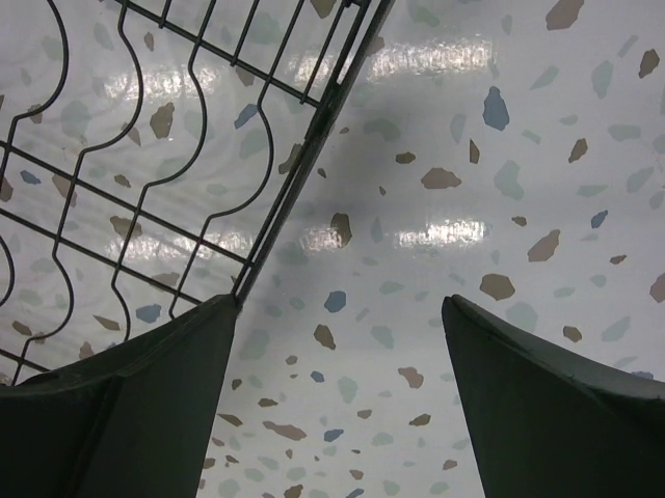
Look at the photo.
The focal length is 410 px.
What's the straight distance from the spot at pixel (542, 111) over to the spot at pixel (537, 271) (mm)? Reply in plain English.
The vector from the spot at pixel (542, 111) to the spot at pixel (537, 271) has a length of 88 millimeters.
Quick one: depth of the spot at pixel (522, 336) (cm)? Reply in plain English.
The spot at pixel (522, 336) sits 10.3 centimeters from the camera.
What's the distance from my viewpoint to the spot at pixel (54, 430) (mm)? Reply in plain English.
The spot at pixel (54, 430) sits 59 millimeters from the camera.
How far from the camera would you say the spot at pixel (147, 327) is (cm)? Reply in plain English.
The camera is separated from the spot at pixel (147, 327) by 26.5 centimeters.
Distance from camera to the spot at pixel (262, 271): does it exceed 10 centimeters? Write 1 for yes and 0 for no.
1
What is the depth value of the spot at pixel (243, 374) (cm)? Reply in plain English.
The spot at pixel (243, 374) has a depth from the camera of 27.3 centimeters.
